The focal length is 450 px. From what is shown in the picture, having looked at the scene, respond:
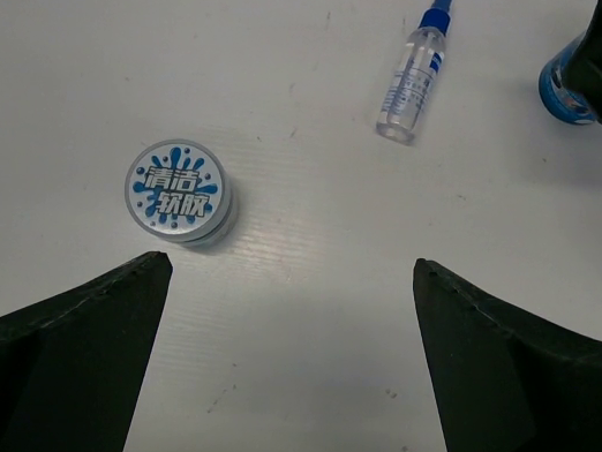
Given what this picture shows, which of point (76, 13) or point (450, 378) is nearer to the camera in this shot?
point (450, 378)

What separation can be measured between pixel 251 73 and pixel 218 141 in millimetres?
63

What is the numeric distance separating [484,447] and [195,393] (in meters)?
0.28

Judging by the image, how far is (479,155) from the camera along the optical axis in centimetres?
36.2

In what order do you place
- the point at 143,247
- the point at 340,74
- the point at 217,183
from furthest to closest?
the point at 340,74, the point at 143,247, the point at 217,183

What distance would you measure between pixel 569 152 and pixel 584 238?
71 mm

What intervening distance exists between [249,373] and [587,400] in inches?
11.90

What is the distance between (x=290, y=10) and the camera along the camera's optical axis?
1.223ft

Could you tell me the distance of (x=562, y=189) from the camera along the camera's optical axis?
1.184 ft

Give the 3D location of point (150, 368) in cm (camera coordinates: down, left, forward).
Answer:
(10.4, 11.0, 33.5)

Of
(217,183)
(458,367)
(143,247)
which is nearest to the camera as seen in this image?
(458,367)

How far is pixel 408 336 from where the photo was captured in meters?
0.34

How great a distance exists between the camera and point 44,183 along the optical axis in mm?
348

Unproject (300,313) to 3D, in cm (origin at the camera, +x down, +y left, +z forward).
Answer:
(6.5, 0.0, 34.3)

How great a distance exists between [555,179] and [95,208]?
365mm

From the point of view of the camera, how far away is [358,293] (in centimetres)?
34.6

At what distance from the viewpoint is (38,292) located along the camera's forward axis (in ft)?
1.11

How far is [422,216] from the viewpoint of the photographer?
355 mm

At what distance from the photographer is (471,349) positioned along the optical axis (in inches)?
3.78

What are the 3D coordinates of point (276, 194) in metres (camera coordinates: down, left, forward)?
(-0.025, 0.019, 0.353)

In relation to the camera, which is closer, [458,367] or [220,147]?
[458,367]

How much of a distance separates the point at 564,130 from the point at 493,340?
1.150 feet
